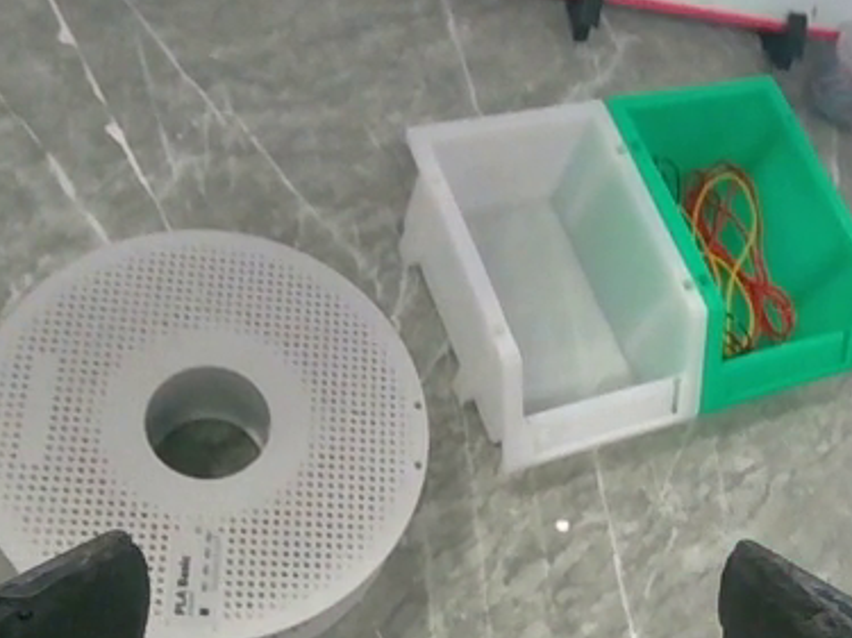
Is the green plastic bin at (723, 123) more or less of a hazard to an arm working on the right side of the view than to one on the left?
a) more
b) less

a) more

Suppose another picture is butted against this photo's left edge. Is the white perforated spool nearer that shared border than the opposite edge?
a) yes
b) no

a) yes

Which side should I shove the green plastic bin at (723, 123) from, left or right, so it slides out of the frame across the closer side edge?
a) left
b) right

a) left

